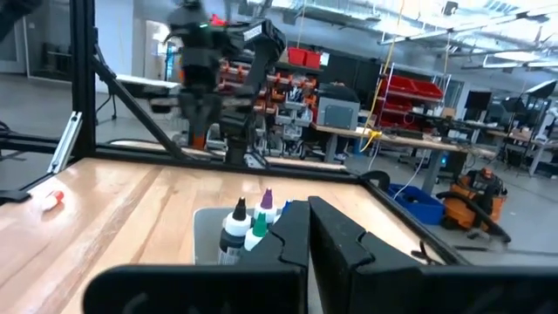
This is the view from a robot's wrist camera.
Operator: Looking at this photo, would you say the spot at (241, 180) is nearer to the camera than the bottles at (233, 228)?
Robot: No.
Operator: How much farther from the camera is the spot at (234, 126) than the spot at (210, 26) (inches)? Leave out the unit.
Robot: 8.5
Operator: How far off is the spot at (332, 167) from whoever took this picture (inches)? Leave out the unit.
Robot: 34.3
